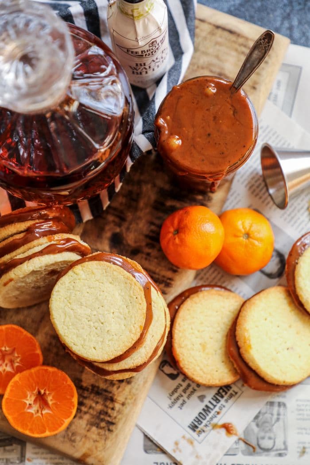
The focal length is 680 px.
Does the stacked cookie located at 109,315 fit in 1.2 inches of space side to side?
Nope
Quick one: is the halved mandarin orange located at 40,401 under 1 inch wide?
Nope
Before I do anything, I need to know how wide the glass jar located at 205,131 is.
3 inches
